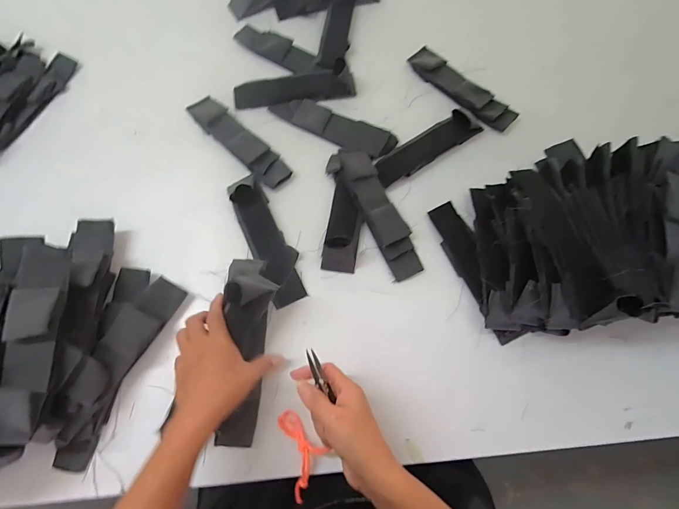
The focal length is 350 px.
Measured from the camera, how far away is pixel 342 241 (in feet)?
1.44

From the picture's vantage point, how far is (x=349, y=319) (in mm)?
460

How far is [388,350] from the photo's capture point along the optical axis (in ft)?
1.47

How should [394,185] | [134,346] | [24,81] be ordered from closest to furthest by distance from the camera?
[134,346]
[394,185]
[24,81]

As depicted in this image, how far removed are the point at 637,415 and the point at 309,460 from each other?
38.3 centimetres

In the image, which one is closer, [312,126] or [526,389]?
[526,389]

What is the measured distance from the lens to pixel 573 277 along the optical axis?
0.39 metres

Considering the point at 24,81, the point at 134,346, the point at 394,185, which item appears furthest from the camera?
the point at 24,81

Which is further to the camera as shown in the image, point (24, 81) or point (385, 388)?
point (24, 81)

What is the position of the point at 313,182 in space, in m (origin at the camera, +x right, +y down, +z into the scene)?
(-0.039, -0.107, 0.523)

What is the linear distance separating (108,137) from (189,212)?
0.536ft

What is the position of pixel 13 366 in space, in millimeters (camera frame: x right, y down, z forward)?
(-330, 114, 356)

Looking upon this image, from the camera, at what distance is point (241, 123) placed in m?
0.56

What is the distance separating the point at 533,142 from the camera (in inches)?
21.20

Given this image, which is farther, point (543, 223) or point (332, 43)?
point (332, 43)

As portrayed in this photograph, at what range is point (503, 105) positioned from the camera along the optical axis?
1.872 ft

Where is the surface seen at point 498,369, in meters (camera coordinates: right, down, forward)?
(0.194, 0.141, 0.428)

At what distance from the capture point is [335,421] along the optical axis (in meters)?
0.32

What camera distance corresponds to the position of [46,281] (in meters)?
0.39

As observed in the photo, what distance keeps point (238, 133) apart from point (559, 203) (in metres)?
0.45

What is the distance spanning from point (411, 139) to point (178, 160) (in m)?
0.39

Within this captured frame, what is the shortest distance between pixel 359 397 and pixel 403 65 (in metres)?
0.54

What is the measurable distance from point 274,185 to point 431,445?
1.304 feet
